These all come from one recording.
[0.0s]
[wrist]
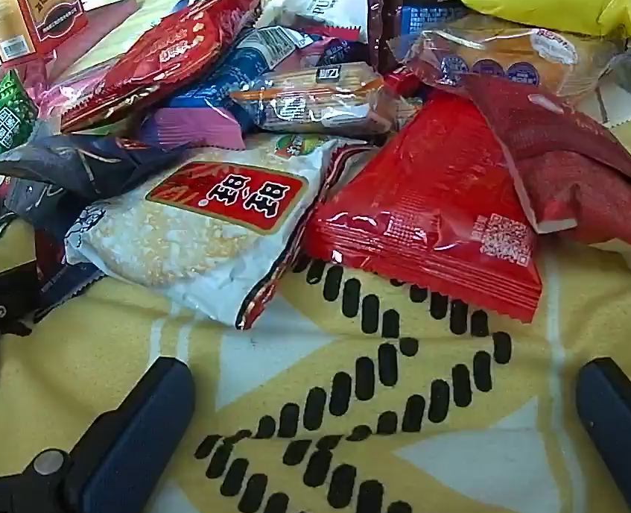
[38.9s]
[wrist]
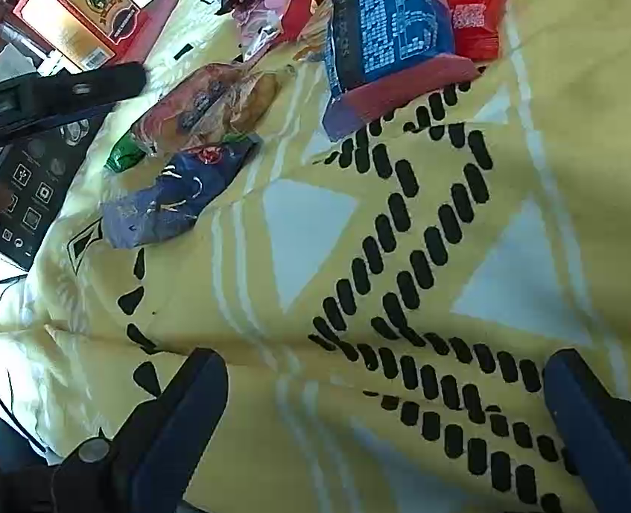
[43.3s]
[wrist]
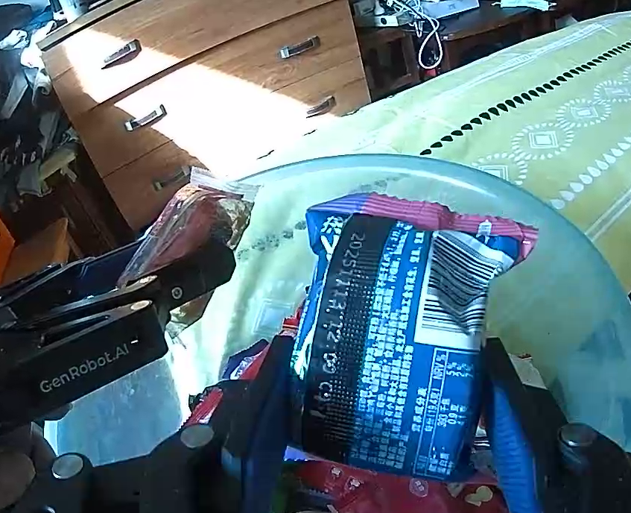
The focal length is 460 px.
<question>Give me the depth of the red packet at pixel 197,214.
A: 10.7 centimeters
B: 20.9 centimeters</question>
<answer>B: 20.9 centimeters</answer>
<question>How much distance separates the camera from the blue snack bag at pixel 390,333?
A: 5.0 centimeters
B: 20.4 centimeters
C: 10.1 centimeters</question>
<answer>C: 10.1 centimeters</answer>
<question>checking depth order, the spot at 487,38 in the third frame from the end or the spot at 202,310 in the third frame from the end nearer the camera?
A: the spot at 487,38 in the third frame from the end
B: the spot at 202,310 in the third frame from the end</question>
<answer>B: the spot at 202,310 in the third frame from the end</answer>
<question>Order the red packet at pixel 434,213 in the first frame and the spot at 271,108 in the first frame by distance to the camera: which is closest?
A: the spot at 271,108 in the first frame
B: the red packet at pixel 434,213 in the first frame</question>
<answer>B: the red packet at pixel 434,213 in the first frame</answer>
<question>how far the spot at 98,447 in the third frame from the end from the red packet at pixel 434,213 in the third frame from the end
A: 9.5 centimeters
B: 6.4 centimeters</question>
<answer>A: 9.5 centimeters</answer>
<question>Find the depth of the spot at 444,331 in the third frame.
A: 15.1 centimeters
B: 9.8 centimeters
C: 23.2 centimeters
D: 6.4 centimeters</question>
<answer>B: 9.8 centimeters</answer>
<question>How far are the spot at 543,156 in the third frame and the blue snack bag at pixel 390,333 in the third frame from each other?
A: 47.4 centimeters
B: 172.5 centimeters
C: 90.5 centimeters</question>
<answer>A: 47.4 centimeters</answer>
